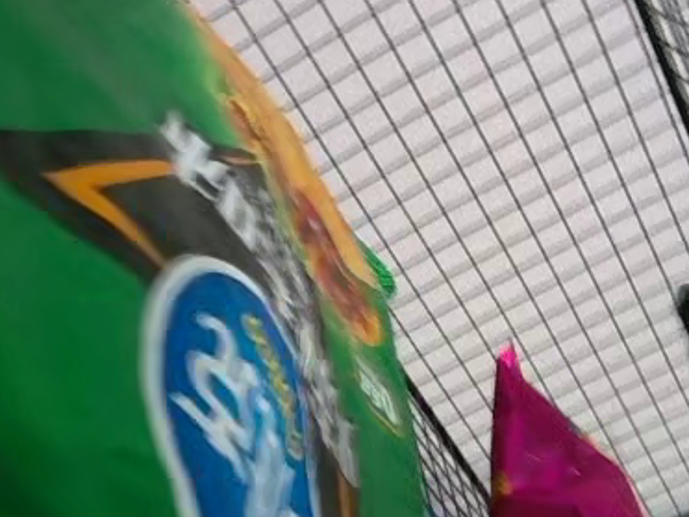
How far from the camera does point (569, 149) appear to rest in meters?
0.54

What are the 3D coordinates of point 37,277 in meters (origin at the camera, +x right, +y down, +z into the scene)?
(-0.026, 0.002, 0.064)

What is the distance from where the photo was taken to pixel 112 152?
0.279 ft

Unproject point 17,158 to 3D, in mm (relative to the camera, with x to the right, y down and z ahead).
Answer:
(-30, -9, 69)

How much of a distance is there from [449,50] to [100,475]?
0.48 metres

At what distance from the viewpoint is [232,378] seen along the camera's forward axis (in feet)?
0.29

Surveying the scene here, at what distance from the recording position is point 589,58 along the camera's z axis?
51.4cm

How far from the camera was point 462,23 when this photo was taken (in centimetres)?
49.9

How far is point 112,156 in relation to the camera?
0.08 meters

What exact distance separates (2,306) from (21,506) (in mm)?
16

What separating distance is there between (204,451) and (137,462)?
0.038 feet

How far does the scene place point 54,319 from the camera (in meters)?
0.06

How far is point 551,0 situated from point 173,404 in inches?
19.30

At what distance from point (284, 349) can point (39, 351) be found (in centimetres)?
5.0

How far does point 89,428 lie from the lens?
0.201 feet

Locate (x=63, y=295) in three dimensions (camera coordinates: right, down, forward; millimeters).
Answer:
(-25, 3, 65)

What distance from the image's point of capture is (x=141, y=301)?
0.07 meters
